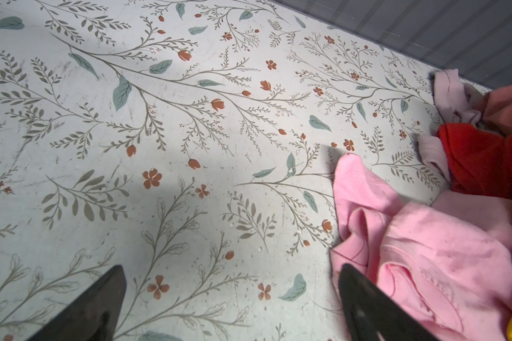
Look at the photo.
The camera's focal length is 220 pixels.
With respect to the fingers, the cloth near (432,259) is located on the right.
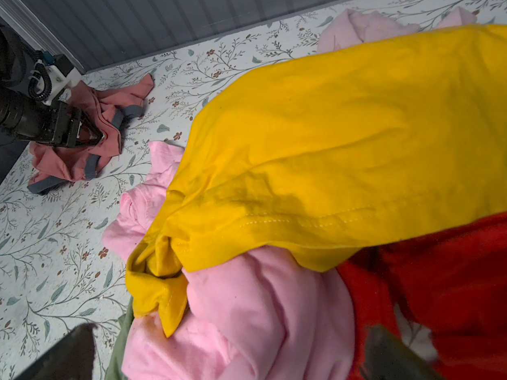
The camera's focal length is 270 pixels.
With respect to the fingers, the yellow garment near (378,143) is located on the right.
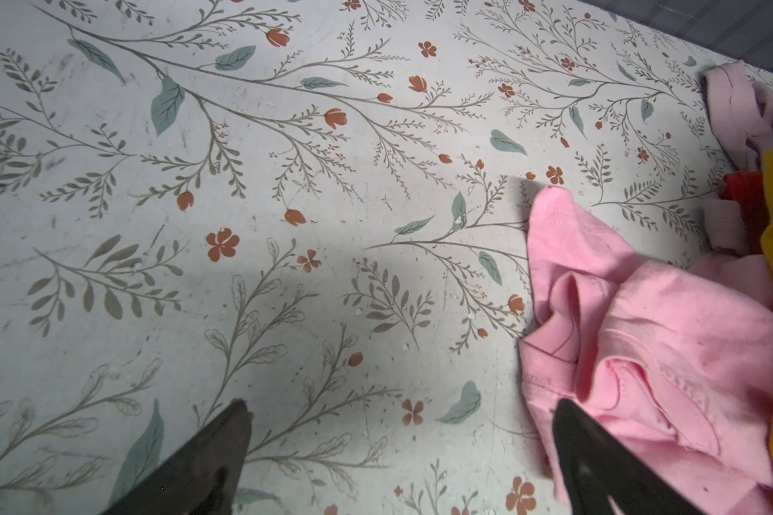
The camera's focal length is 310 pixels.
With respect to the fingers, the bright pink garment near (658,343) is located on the right.
